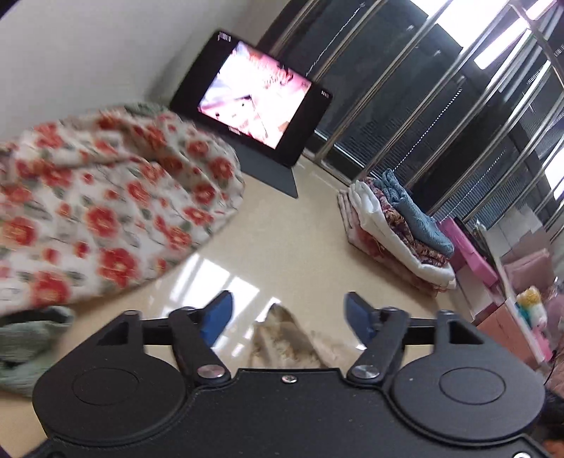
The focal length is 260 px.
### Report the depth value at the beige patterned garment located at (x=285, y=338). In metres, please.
0.219 metres

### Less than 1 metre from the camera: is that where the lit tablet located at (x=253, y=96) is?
yes

